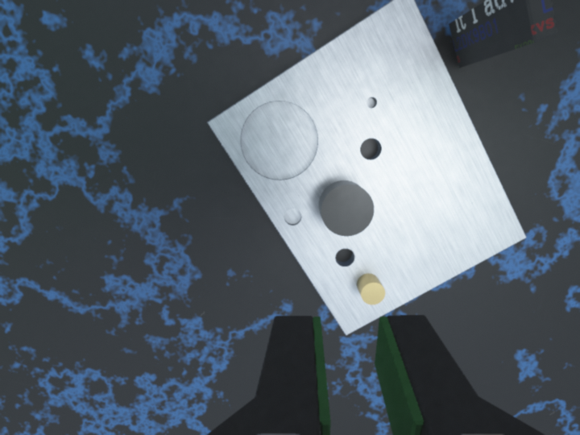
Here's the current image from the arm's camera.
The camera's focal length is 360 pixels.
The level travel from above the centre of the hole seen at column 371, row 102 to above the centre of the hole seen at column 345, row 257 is 3.6 in.
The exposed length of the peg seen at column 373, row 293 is 0.5 in.
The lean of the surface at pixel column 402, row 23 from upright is 90°.
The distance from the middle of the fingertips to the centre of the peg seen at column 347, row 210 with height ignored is 0.9 in.
